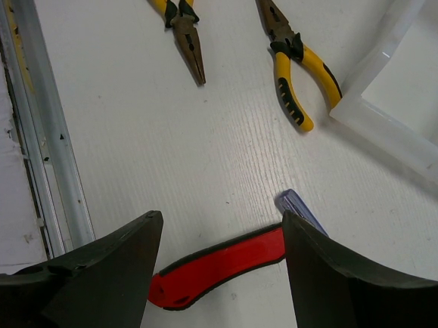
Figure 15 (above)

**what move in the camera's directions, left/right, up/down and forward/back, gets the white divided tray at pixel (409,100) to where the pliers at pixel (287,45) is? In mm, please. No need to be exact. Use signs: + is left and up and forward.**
(+133, +49, -16)

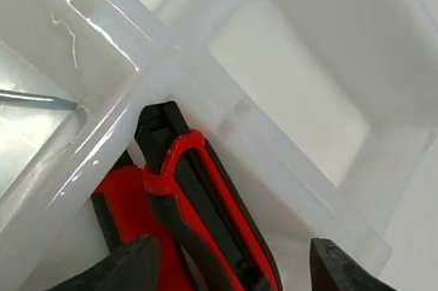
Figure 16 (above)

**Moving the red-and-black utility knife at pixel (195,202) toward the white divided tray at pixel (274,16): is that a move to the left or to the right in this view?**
right

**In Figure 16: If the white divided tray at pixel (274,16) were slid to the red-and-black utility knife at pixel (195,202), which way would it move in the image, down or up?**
down

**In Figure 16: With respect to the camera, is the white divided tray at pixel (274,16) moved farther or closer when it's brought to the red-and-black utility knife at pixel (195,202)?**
closer

